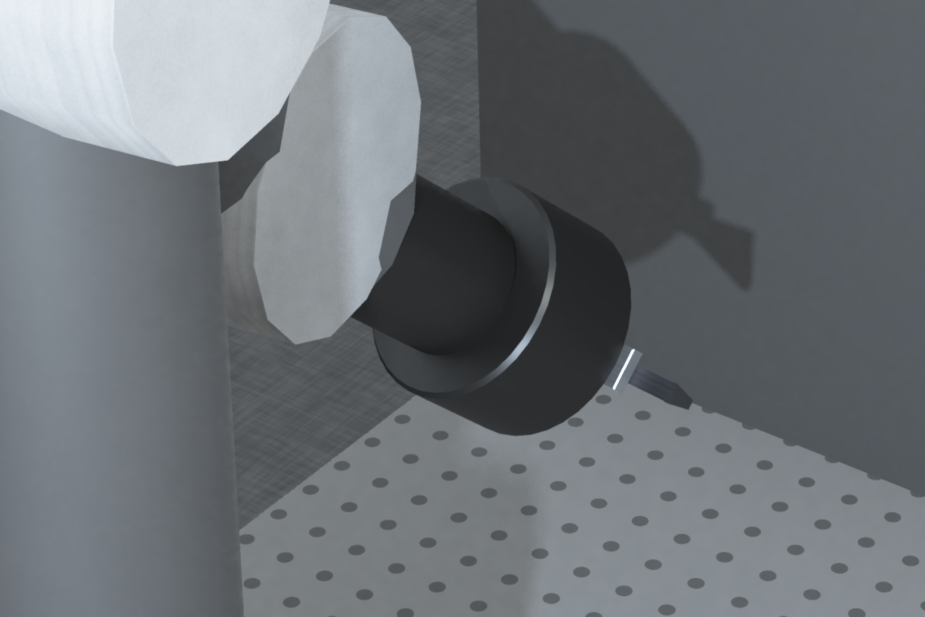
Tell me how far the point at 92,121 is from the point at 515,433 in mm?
454

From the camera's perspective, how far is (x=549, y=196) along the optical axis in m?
1.421

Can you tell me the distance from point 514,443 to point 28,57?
699 mm

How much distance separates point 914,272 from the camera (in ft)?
4.296

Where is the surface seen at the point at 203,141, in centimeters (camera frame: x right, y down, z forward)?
(-6.2, -4.0, 75.6)

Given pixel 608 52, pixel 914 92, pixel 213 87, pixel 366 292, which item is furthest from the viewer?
pixel 608 52

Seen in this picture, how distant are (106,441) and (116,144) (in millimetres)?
95

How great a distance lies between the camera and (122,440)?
2.659ft

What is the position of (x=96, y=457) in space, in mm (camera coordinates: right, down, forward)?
(-93, 38, 810)

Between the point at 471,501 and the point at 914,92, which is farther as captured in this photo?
the point at 471,501

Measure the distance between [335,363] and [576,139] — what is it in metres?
1.341

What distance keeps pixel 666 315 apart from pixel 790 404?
0.069 meters

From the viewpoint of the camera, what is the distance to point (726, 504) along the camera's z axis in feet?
4.471

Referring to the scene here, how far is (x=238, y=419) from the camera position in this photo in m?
2.655

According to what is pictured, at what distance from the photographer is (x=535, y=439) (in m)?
1.406

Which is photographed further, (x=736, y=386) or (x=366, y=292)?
(x=736, y=386)

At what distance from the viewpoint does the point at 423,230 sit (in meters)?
1.091

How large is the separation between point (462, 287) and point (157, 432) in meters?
0.307

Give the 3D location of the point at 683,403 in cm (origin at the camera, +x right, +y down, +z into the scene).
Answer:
(8.2, 3.5, 117.7)

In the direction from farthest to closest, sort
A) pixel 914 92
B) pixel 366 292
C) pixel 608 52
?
pixel 608 52
pixel 914 92
pixel 366 292

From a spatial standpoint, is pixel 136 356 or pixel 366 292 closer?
pixel 136 356

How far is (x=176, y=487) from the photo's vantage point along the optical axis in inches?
32.60

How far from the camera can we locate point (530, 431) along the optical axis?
3.816ft
